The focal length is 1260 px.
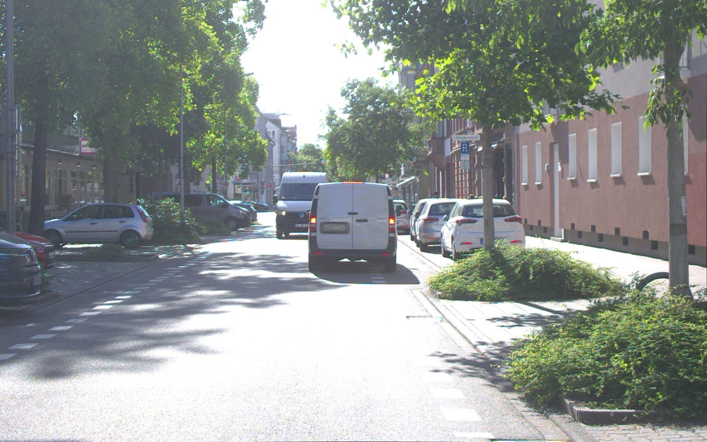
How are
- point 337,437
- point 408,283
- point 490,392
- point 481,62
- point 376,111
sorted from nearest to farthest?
point 337,437 → point 490,392 → point 481,62 → point 408,283 → point 376,111

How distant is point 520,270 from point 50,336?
768cm

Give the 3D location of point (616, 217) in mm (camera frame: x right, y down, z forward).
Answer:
(6900, 21, 32771)

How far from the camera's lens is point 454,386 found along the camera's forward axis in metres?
10.6

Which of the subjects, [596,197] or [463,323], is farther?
[596,197]

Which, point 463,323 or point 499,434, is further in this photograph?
point 463,323

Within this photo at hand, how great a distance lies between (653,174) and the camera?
28871 mm

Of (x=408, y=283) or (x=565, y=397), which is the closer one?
(x=565, y=397)

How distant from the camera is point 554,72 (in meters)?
19.0

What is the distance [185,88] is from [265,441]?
3342 cm

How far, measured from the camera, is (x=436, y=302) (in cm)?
1959

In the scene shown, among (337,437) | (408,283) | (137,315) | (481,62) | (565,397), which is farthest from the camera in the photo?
(408,283)

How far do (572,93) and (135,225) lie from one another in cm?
2358

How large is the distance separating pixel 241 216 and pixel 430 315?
158 ft

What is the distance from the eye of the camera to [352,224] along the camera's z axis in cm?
2597

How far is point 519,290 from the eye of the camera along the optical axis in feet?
62.9

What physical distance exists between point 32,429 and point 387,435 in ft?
7.98

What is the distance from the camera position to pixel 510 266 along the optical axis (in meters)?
19.9

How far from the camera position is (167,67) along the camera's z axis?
1577 inches

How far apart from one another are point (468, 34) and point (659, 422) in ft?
33.9

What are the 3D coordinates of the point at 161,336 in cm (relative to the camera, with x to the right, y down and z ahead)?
(-221, 139, 1470)

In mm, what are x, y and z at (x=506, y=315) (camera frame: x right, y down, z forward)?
(2097, 1327, 17033)

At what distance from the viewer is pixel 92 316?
688 inches
